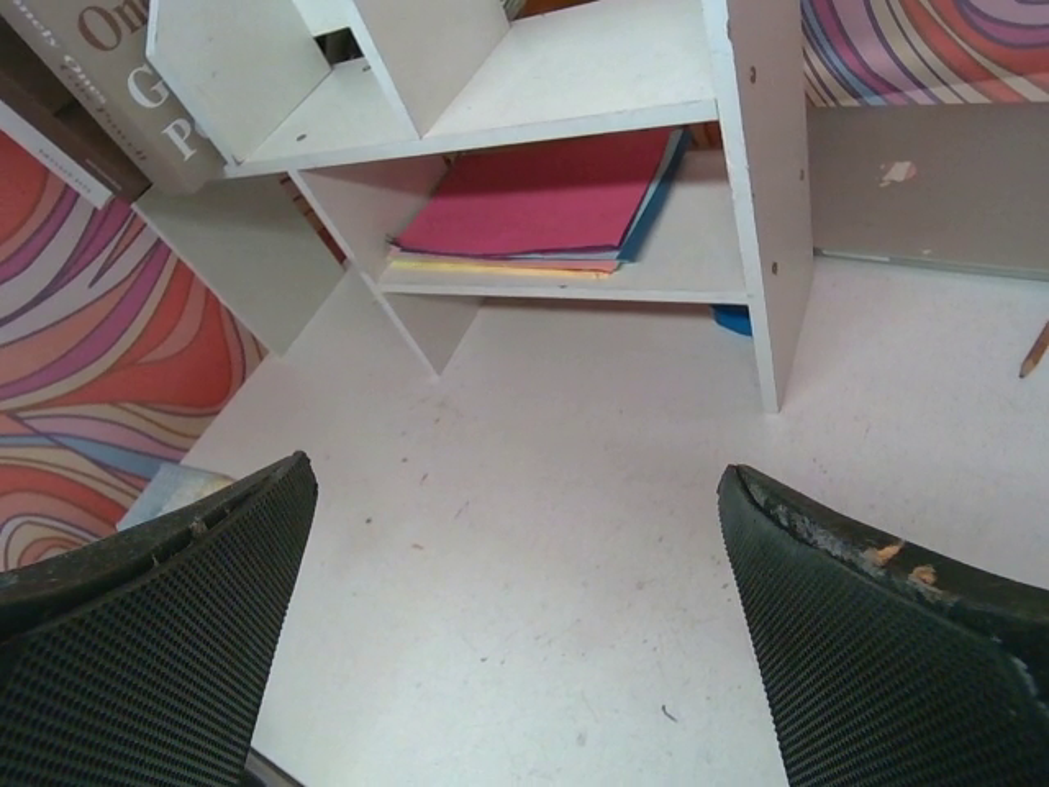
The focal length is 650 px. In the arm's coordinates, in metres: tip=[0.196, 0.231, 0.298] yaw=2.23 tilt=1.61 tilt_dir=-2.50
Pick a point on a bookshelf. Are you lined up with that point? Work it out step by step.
Bookshelf: at (449, 77)
Spot straight below the gripper: (722, 768)
Error right in the image ≈ -0.062 m
Error up in the image ≈ 0.343 m
Image right, in the arm's axes = (cos(yaw), sin(yaw)) = (cos(2.23), sin(2.23)) = (-0.612, 0.790)
Image up, in the arm's axes = (-sin(yaw), cos(yaw)) = (-0.790, -0.612)
Move = error right * image right + error up * image up = -0.062 * (-0.612, 0.790) + 0.343 * (-0.790, -0.612) = (-0.233, -0.259) m
New position = tip + move = (0.196, 0.231) + (-0.233, -0.259) = (-0.037, -0.028) m
Distance to move = sqrt((-0.233)^2 + (-0.259)^2) = 0.348 m
Lined up (within 0.02 m)? 0.348 >= 0.02, so no
